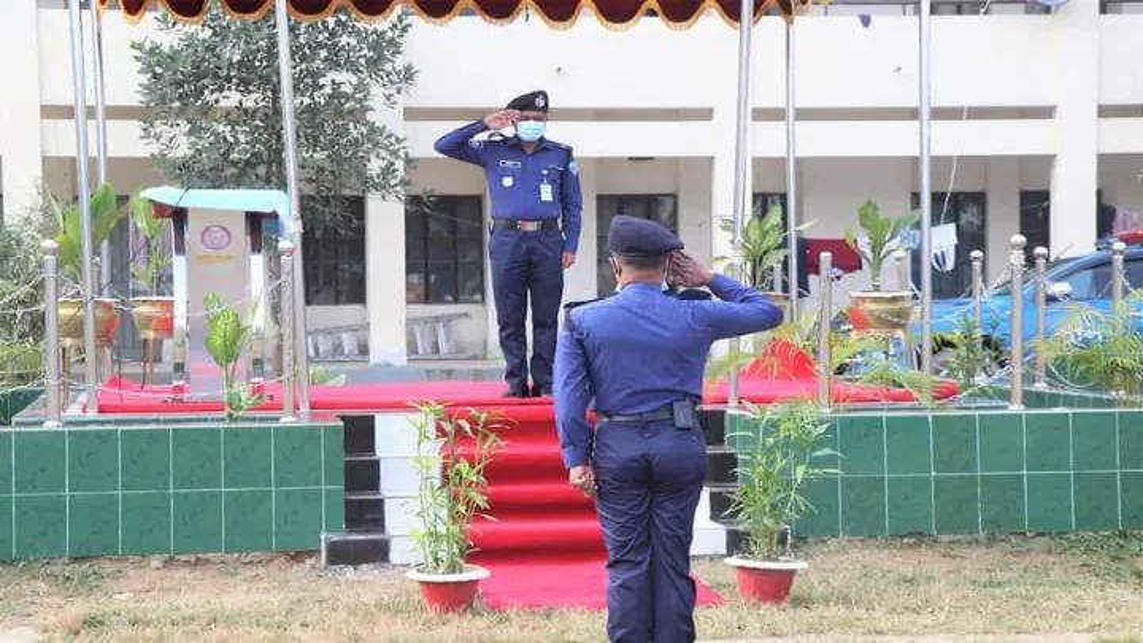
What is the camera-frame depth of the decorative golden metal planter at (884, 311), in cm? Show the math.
Edges: (847, 311), (913, 311)
True span across the view: about 39.7 cm
Apparent span = 913 - 847 = 66 px
Focal length: about 1500 px
Distance from the camera = focal length * true span / apparent span = 1500 * 39.7 / 66 = 902.3 cm
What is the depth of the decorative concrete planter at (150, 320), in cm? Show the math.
Edges: (131, 315), (174, 315)
True span across the view: about 25.7 cm
Apparent span = 174 - 131 = 43 px
Distance from the camera = focal length * true span / apparent span = 1500 * 25.7 / 43 = 896.5 cm
